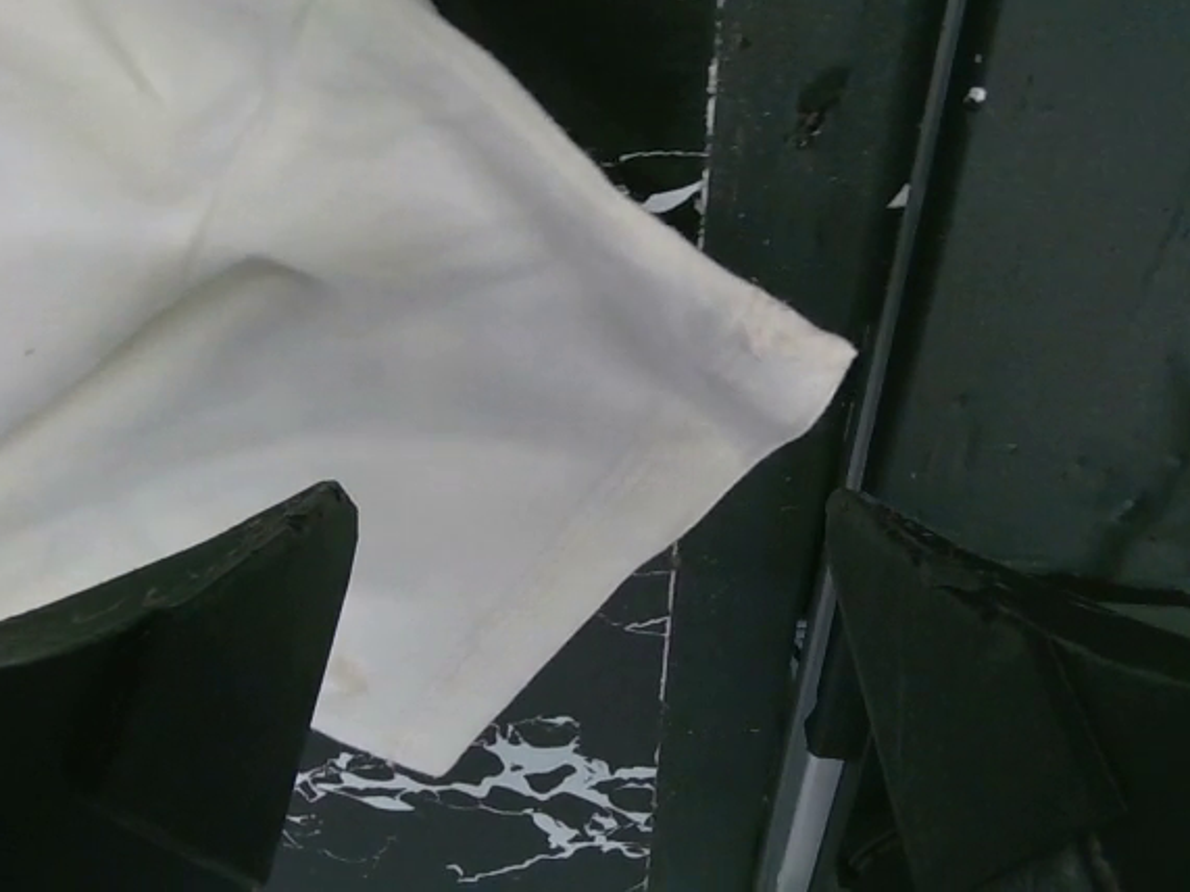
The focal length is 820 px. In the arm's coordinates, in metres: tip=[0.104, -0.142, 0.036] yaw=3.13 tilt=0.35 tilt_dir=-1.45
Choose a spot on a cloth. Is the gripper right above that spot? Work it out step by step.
Cloth: pixel (269, 244)
Spot straight below the gripper: (601, 422)
Offset right in the picture ~ -0.062 m
Offset up in the picture ~ 0.039 m
Picture right, in the arm's axes = (cos(yaw), sin(yaw)) = (cos(3.13), sin(3.13)) = (-1.000, 0.012)
Picture up, in the arm's axes = (-sin(yaw), cos(yaw)) = (-0.012, -1.000)
Move = offset right * picture right + offset up * picture up = -0.062 * (-1.000, 0.012) + 0.039 * (-0.012, -1.000) = (0.062, -0.040) m
New position = tip + move = (0.104, -0.142) + (0.062, -0.040) = (0.166, -0.182) m
Distance to move = sqrt(0.062**2 + (-0.040)**2) = 0.074 m
Lined up (within 0.02 m)? 0.074 >= 0.02, so no
